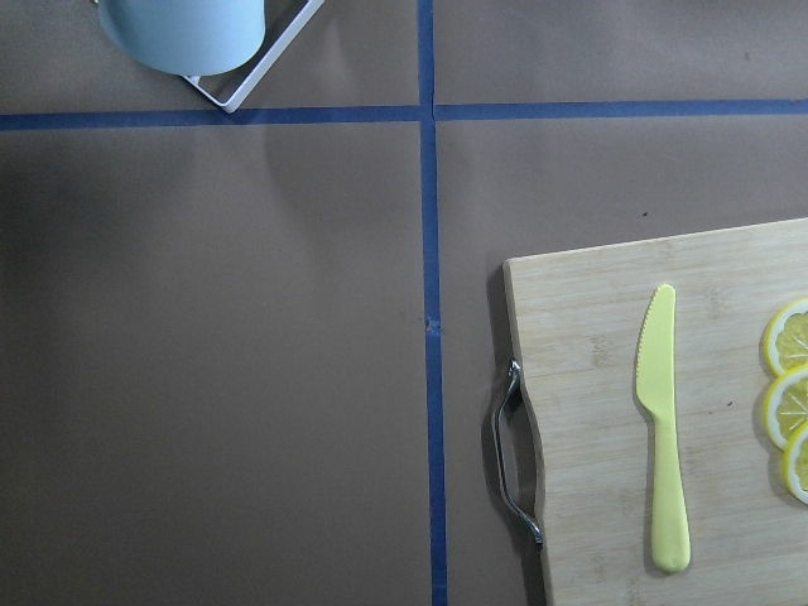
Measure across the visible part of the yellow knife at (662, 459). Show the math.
Actual size ~ 16.7 cm
Edges: (652, 297), (669, 572)
Apparent size = sqrt((669 - 652)**2 + (572 - 297)**2) = 276 px
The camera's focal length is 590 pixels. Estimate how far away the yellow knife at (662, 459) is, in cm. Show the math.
Depth = focal length * actual size / apparent size = 590 * 16.7 / 276 = 35.7 cm
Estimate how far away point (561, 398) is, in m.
0.35
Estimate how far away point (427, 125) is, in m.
0.37
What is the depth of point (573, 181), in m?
0.37
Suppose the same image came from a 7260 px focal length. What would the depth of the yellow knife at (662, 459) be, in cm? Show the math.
Depth = focal length * actual size / apparent size = 7260 * 16.7 / 276 = 439.3 cm
